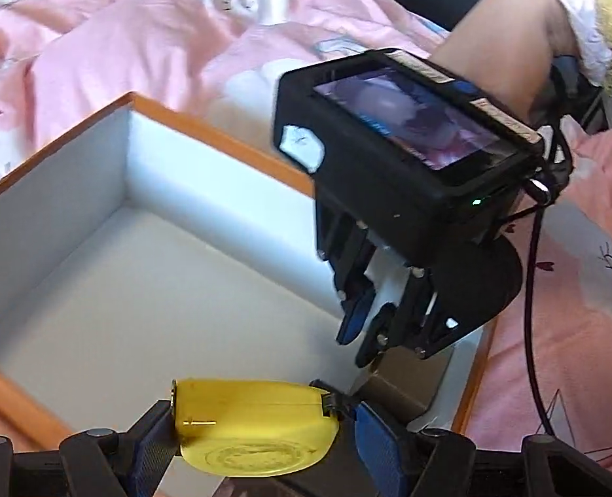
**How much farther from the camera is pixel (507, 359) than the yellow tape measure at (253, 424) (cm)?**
18

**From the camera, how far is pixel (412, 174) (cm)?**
14

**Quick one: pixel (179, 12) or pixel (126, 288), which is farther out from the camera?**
pixel (179, 12)

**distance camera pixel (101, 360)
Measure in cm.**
30

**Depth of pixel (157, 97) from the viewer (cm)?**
39

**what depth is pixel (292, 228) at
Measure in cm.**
34

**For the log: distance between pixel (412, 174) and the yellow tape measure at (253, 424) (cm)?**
8

